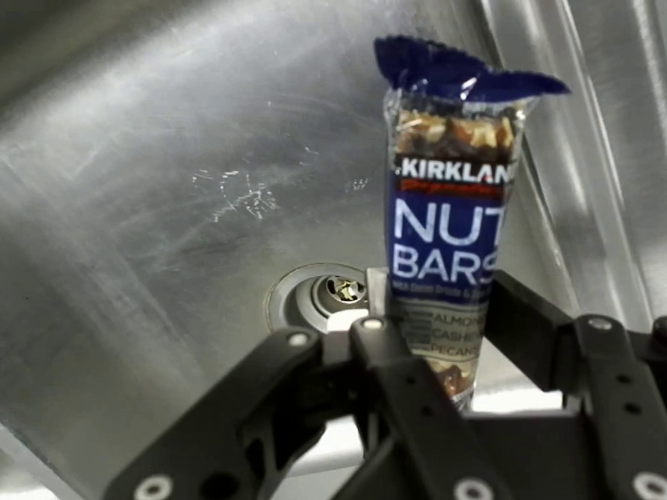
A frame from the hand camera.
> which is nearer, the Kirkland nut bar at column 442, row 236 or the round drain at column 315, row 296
The Kirkland nut bar.
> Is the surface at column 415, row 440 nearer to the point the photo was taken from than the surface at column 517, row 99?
Yes.
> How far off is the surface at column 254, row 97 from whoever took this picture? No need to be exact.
0.32 metres.
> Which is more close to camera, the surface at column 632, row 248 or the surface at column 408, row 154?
The surface at column 408, row 154.
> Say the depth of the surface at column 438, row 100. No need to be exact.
0.12 metres.
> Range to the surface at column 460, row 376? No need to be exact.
0.15 metres.
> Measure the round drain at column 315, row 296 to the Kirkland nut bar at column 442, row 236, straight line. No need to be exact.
0.30 metres.
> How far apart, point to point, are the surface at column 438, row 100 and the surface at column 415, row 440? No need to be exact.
0.08 metres.
